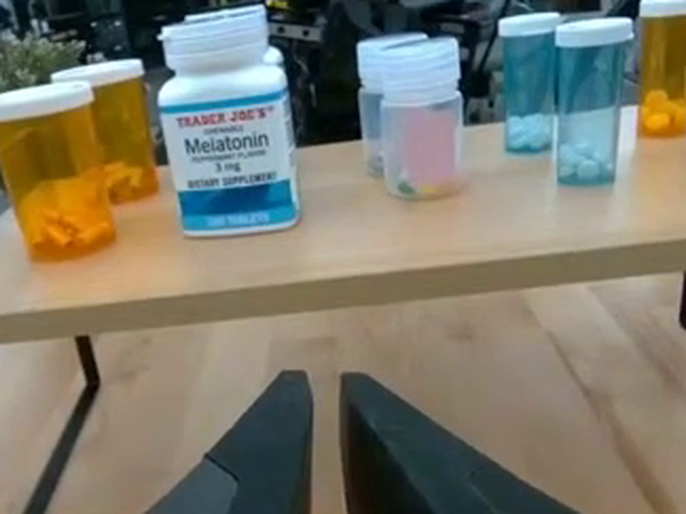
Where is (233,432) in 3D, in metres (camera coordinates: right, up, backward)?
(-0.013, -0.022, -0.082)

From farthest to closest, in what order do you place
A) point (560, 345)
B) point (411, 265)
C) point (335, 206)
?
point (560, 345) → point (335, 206) → point (411, 265)

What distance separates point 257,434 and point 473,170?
0.846 feet

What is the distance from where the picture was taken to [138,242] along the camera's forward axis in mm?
283

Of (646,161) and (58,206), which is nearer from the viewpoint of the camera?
(58,206)

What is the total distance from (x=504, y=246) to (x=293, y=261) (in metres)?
0.07

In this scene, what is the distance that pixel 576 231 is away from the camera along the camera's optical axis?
250 millimetres

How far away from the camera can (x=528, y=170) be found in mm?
315

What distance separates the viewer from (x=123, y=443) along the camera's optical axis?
385 millimetres

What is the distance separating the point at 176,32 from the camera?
9.80 inches

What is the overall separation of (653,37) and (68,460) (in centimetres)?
36.7

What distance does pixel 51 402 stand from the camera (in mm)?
432

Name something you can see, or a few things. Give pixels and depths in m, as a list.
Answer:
- white bottle [225,127]: 0.261 m

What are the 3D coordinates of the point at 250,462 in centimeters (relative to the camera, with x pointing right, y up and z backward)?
(-1.0, -2.2, -7.3)

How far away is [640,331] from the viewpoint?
1.506 feet

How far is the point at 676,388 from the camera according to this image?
1.304ft

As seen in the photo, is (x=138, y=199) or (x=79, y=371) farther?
(x=79, y=371)

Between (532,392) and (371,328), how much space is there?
12.6cm
